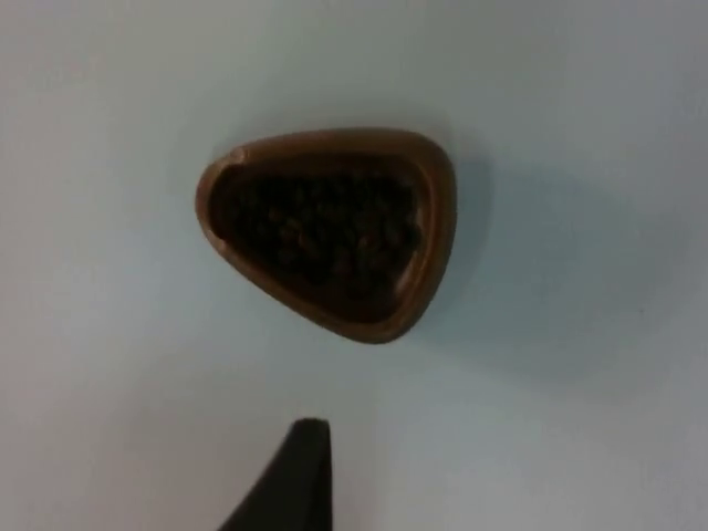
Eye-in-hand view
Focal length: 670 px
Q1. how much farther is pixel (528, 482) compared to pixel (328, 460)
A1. about 6.0 inches

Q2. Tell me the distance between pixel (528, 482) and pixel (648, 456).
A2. about 1.8 inches

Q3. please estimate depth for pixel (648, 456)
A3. about 9.9 inches

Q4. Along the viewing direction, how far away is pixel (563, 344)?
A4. about 9.9 inches

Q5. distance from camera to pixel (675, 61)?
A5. about 9.3 inches

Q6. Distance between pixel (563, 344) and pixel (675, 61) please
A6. about 4.2 inches

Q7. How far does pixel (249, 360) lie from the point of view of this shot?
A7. about 10.5 inches

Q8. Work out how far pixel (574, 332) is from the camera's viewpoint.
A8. about 9.9 inches

